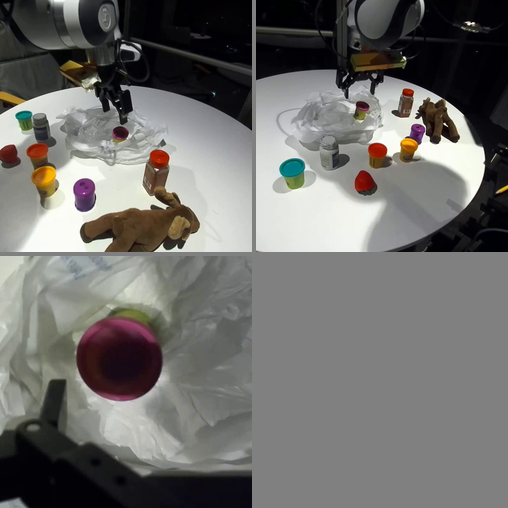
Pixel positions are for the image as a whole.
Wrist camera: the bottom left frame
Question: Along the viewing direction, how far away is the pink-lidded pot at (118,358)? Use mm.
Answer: 208 millimetres

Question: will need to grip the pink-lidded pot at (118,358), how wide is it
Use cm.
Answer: 5 centimetres

